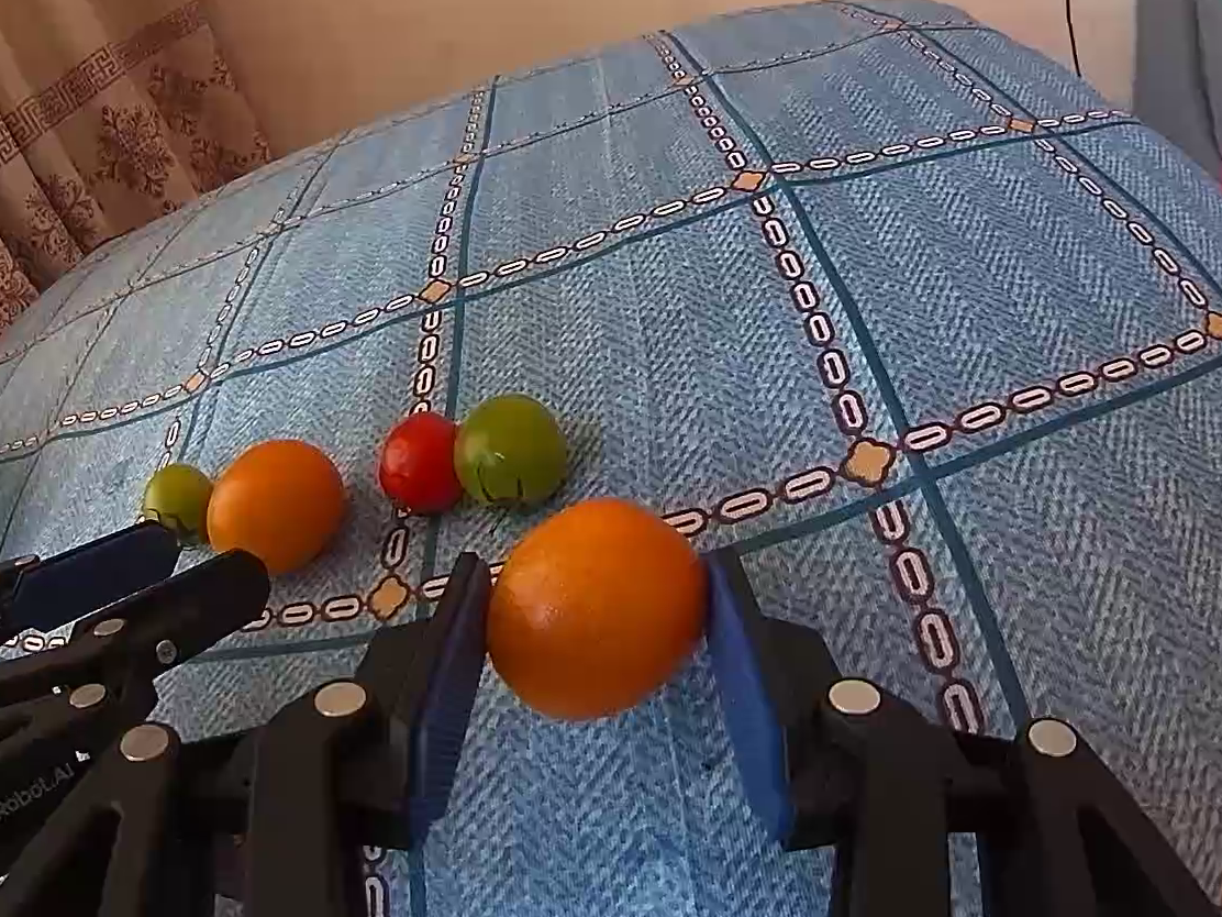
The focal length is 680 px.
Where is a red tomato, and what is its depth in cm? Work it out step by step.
Location: (417, 472)
Edge pixels: (413, 413), (423, 514)
Apparent size = sqrt((423 - 413)^2 + (514 - 413)^2) = 101 px
Actual size ≈ 2.7 cm
Distance from the camera = focal length * actual size / apparent size = 680 * 2.7 / 101 = 18.2 cm
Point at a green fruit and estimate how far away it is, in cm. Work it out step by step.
Location: (508, 442)
Edge pixels: (454, 450), (566, 450)
Apparent size = 566 - 454 = 112 px
Actual size ≈ 2.8 cm
Distance from the camera = focal length * actual size / apparent size = 680 * 2.8 / 112 = 17.0 cm
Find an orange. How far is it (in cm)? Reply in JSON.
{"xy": [600, 596], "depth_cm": 10.3}
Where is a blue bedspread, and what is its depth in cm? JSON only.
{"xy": [851, 288], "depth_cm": 19.0}
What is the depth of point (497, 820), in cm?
11.9
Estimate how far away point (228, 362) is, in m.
0.268
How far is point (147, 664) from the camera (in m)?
0.106
